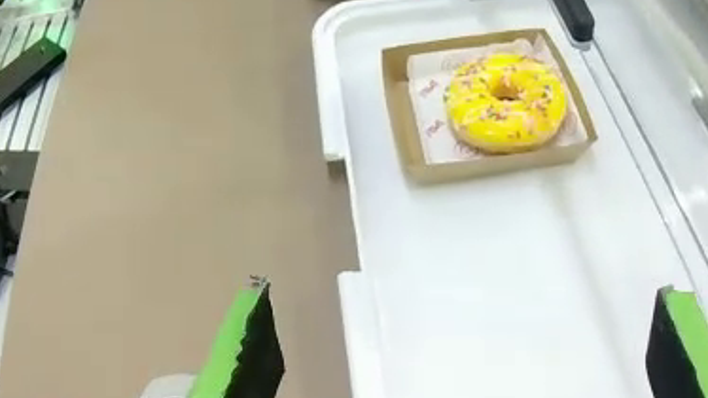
**So how far away from us is the yellow donut in this picture?
(A) 514 mm
(B) 2351 mm
(C) 1099 mm**
A

**the yellow donut, width
(A) 92 mm
(B) 64 mm**
A

